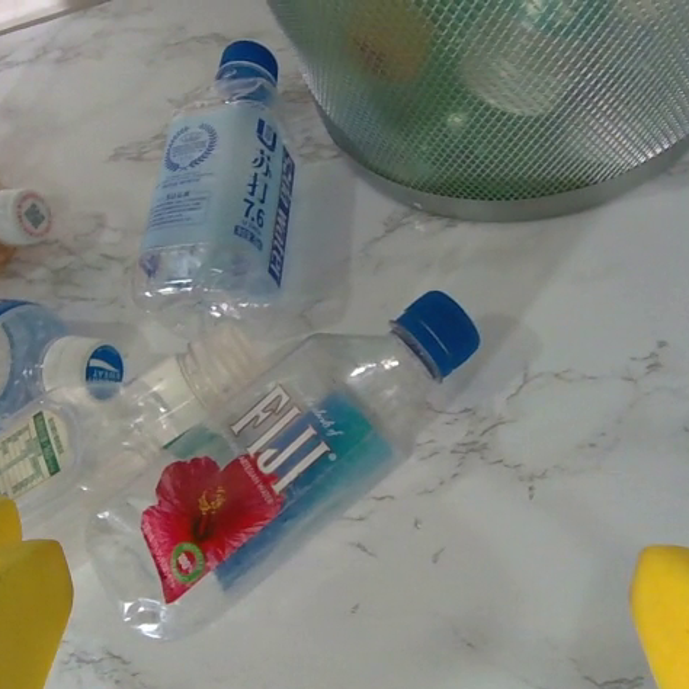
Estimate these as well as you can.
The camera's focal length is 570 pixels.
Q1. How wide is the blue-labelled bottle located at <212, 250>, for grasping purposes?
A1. Measured across, the blue-labelled bottle located at <212, 250> comes to 2.5 in.

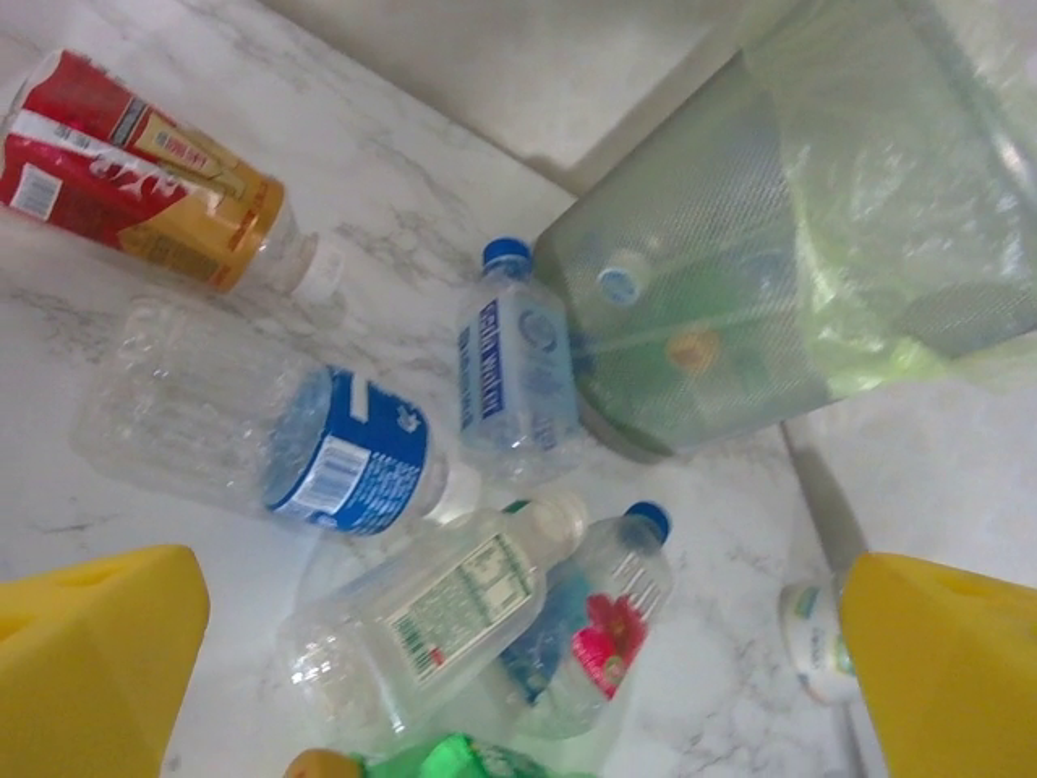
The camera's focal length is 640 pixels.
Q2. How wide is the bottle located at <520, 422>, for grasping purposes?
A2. Measured across, the bottle located at <520, 422> comes to 2.5 in.

